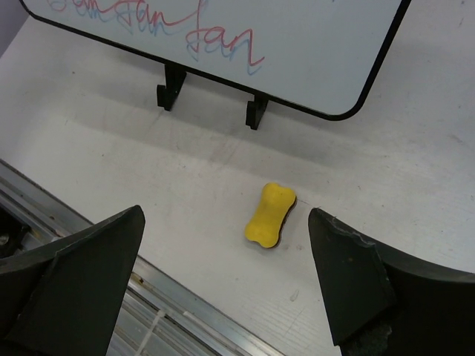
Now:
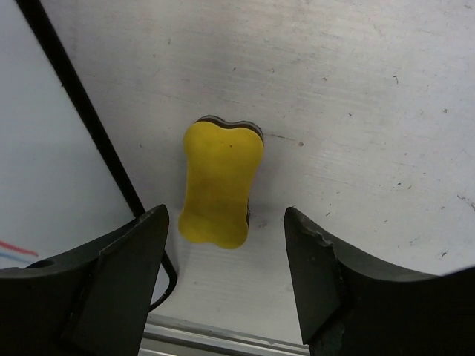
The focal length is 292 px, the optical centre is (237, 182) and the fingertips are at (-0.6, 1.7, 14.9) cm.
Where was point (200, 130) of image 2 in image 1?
[270, 184]
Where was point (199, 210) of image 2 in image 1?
[257, 221]
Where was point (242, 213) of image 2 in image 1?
[278, 228]
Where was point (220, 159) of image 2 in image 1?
[275, 198]
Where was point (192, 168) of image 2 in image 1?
[261, 200]
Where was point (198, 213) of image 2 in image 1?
[256, 223]
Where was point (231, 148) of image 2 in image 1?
[281, 195]
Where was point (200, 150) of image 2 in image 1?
[268, 192]
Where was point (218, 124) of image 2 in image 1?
[278, 185]
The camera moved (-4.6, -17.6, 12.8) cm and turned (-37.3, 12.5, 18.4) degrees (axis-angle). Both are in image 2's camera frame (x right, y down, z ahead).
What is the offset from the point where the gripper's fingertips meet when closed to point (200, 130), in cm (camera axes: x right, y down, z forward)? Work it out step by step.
Same point in image 1: (270, 184)
Lens distortion: small
Without the rotation = (270, 184) rotated by (37.3, -12.5, -18.4) degrees = (166, -37)
Disparity in y = -37 − 130 = -167 px
Pixels from centre = -37 − 182 = -219 px
Depth = (focal length × move down − pixels from centre × move ahead) / disparity = (292 × (-17.6) − (-219) × 12.8) / (-167) = (-5139.2 − (-2803.2)) / (-167) = -2336 / (-167) = 14.0 cm
Right of the camera = (x − centre x) × depth / focal length = (200 − 237) × 14.0 / 292 = -1.8 cm
Down from the camera = (y − centre y) × depth / focal length = (130 − 182) × 14.0 / 292 = -2.5 cm
From the fingertips = (right, down, depth) − fingertips = (-1.8, -2.5, 14.0) − (-0.6, 1.7, 14.9) = (-1.2, -4.2, -0.9) cm
Between the fingers? no
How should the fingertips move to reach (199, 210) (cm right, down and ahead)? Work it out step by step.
Same point in image 1: (257, 221)
Lens distortion: small
Without the rotation = (257, 221) rotated by (37.3, -12.5, -18.4) degrees = (168, 19)
Disparity in y = 19 − 210 = -191 px
Pixels from centre = 19 − 182 = -163 px
Depth = (focal length × move down − pixels from centre × move ahead) / disparity = (292 × (-17.6) − (-163) × 12.8) / (-191) = (-5139.2 − (-2086.4)) / (-191) = -3052.8 / (-191) = 16.0 cm
Right of the camera = (x − centre x) × depth / focal length = (199 − 237) × 16.0 / 292 = -2.1 cm
Down from the camera = (y − centre y) × depth / focal length = (210 − 182) × 16.0 / 292 = 1.5 cm
From the fingertips = (right, down, depth) − fingertips = (-2.1, 1.5, 16.0) − (-0.6, 1.7, 14.9) = (-1.5, -0.2, 1.1) cm
Between the fingers? maybe
